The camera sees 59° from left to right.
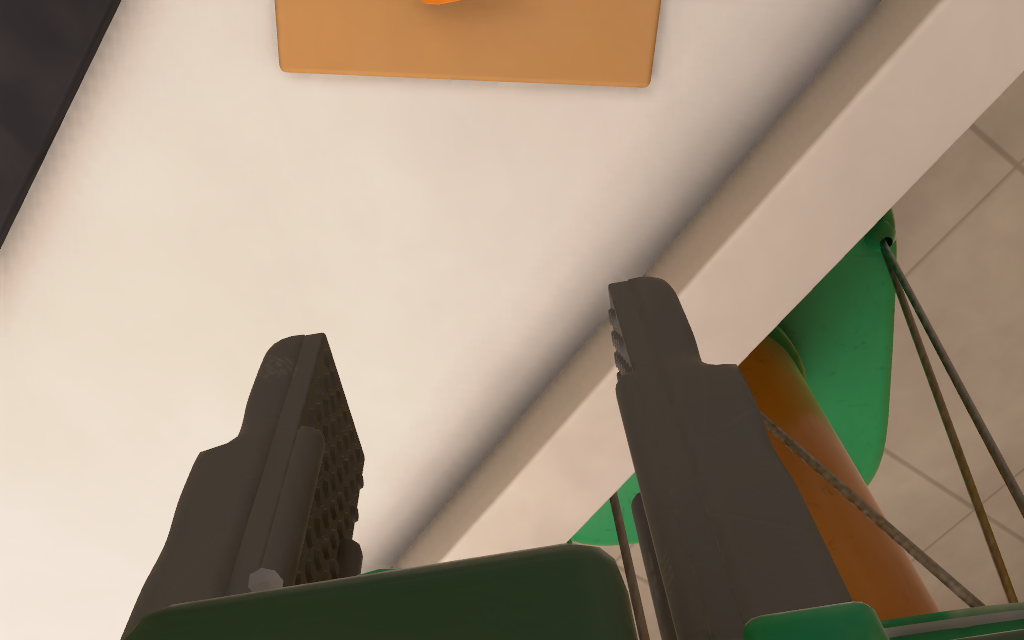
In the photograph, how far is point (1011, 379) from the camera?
49.98 inches

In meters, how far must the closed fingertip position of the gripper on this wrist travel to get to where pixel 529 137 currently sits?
0.189

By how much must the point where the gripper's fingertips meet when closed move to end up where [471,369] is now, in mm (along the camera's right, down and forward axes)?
(-12, 11, 221)

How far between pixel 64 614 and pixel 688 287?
1.124 ft

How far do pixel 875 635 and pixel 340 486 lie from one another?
0.088m

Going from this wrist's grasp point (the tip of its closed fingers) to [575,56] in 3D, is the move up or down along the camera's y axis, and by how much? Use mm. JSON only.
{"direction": "up", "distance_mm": 101}

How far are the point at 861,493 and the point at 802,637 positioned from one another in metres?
0.611

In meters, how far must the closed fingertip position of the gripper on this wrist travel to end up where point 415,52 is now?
0.183

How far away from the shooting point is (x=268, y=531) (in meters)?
0.110

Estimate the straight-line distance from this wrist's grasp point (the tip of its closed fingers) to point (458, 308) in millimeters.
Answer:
208

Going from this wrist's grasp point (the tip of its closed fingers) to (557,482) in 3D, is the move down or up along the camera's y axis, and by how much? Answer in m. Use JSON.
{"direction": "down", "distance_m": 0.057}

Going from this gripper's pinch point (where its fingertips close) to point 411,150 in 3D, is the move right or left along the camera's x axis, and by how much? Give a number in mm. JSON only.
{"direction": "left", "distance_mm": 31}

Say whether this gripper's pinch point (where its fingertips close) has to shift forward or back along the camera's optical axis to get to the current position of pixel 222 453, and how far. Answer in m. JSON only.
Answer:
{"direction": "back", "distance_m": 0.034}

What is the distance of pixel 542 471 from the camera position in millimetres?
363

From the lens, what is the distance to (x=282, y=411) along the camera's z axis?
0.132m

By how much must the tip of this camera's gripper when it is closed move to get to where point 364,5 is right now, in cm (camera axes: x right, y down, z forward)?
(-4.4, -11.4, 14.2)

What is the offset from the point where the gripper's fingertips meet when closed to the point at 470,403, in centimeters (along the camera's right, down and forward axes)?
(-1.2, 2.7, 23.0)

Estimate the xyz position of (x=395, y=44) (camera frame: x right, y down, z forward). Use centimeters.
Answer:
(-4.0, -9.4, 30.7)

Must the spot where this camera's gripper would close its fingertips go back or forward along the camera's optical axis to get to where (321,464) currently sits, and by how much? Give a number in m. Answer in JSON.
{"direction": "back", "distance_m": 0.024}

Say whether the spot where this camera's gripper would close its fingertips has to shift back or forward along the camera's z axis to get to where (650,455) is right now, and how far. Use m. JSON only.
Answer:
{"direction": "back", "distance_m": 0.047}
